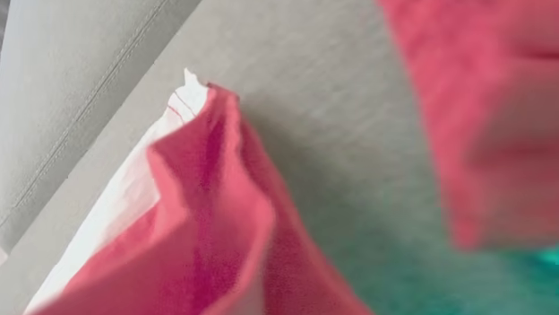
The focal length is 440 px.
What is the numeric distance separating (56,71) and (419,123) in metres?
0.473

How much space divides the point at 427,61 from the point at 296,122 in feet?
0.145

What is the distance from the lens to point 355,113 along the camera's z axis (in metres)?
0.133

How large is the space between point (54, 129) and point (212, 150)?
0.434 meters

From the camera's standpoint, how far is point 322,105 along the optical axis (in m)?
0.142

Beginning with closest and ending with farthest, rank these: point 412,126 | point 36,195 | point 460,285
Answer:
point 460,285, point 412,126, point 36,195

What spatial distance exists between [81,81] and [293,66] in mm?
367

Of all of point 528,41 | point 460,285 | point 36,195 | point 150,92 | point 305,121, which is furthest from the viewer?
point 36,195

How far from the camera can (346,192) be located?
12.1 cm

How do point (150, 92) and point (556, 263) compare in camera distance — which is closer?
point (556, 263)

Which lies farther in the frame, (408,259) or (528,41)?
(408,259)

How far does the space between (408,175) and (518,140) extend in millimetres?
43

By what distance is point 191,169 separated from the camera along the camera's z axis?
0.314 ft

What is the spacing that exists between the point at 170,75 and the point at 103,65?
244mm

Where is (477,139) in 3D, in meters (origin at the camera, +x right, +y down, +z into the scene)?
(0.029, -0.002, 0.071)

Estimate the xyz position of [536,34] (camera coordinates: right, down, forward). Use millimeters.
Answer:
(34, -16, 67)

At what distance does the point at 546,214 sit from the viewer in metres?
0.071

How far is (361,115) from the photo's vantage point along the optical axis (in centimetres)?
13.0

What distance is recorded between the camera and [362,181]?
120mm

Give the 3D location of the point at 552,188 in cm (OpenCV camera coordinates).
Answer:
(4.0, 0.5, 7.1)

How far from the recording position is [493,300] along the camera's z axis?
0.089m

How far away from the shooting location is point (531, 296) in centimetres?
8.5
